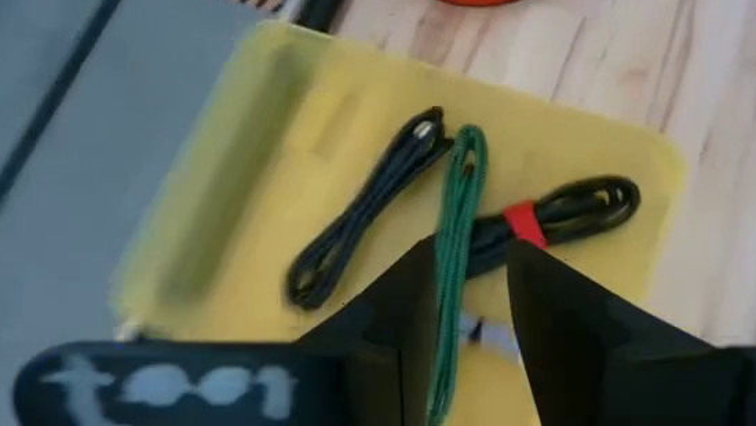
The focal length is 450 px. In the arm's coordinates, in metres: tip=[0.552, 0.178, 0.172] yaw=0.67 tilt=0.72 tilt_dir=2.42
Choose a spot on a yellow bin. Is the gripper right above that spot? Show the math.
Yellow bin: at (311, 106)
Where the gripper would land: (497, 310)
Gap right in the image ≈ -0.120 m
Gap up in the image ≈ 0.137 m
Image right, in the arm's axes = (cos(yaw), sin(yaw)) = (cos(0.67), sin(0.67)) = (0.784, 0.621)
Image up, in the arm's axes = (-sin(yaw), cos(yaw)) = (-0.621, 0.784)
Move = gap right · image right + gap up · image up = -0.120 · (0.784, 0.621) + 0.137 · (-0.621, 0.784) = (-0.179, 0.033) m
New position = tip + move = (0.552, 0.178) + (-0.179, 0.033) = (0.373, 0.211) m
Length of the move = √((-0.179)² + 0.033²) = 0.182 m
Lined up (within 0.02 m)? 0.182 ≥ 0.02, so no
